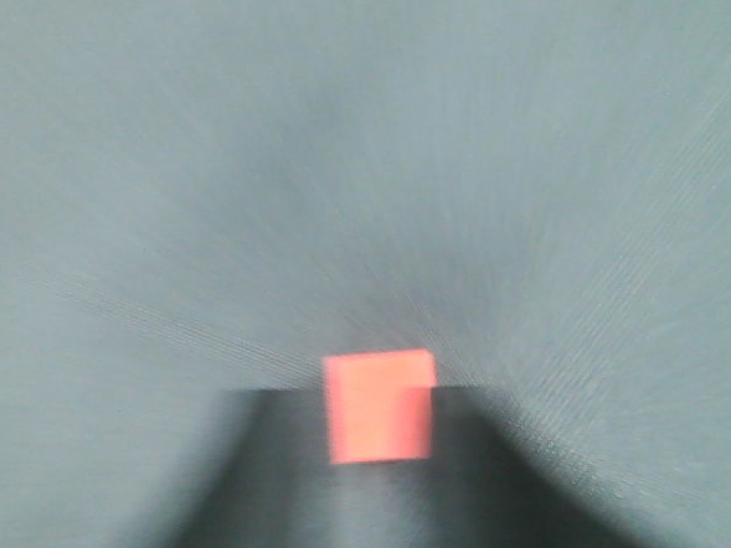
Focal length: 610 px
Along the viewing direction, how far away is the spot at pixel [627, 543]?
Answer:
72 mm.
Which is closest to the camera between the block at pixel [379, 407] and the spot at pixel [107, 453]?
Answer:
The block at pixel [379, 407].
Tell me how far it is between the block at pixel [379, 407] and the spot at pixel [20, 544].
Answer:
152 mm.
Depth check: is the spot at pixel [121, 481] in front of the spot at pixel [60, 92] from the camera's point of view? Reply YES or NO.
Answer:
YES.
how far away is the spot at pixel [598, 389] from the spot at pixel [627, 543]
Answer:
185 mm.
